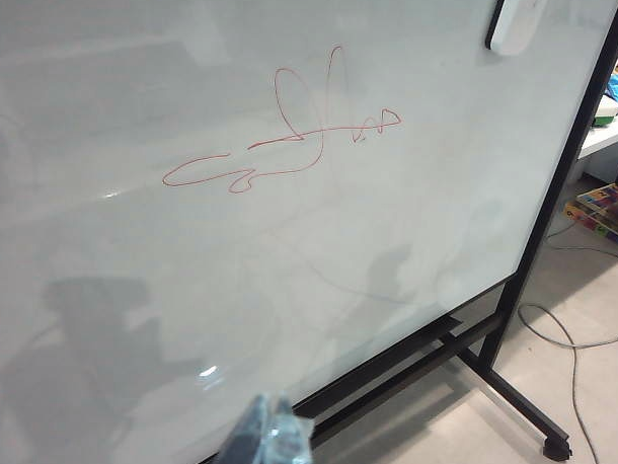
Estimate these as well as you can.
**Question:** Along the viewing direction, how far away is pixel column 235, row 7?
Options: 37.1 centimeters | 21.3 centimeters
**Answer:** 37.1 centimeters

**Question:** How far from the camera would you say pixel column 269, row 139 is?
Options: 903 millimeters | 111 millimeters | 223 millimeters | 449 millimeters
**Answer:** 449 millimeters

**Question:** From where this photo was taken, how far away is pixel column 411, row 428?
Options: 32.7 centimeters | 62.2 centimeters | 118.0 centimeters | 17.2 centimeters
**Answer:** 118.0 centimeters

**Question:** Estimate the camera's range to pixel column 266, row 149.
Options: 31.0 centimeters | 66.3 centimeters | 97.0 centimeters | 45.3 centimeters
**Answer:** 45.3 centimeters

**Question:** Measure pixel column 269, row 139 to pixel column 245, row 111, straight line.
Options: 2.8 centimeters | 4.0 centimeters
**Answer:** 4.0 centimeters

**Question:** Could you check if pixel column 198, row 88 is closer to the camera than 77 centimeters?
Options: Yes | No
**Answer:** Yes

